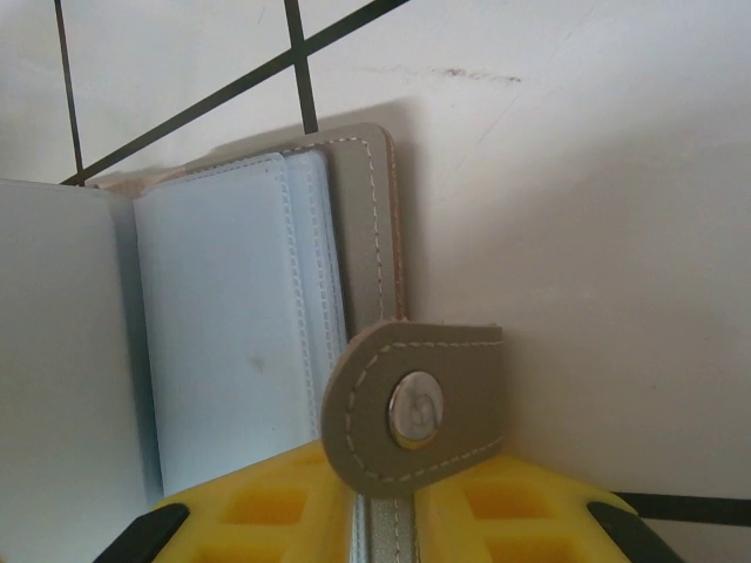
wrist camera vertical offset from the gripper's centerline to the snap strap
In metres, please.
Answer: 0.028 meters up.
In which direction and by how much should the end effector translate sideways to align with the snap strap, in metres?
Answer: 0.003 meters right.
